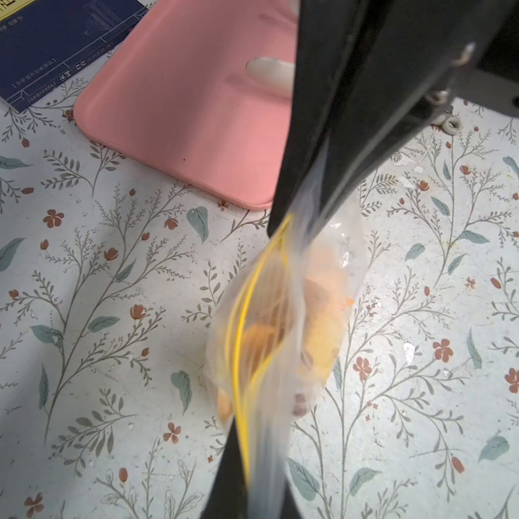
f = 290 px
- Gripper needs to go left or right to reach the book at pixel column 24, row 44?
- Going by the photo, left.
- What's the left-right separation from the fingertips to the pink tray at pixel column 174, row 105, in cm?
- From here, 7.6 cm to the left.
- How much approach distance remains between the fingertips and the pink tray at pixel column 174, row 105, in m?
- Approximately 0.273 m.
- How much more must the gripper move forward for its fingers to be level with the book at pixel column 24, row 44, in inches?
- Approximately 11.7 in.
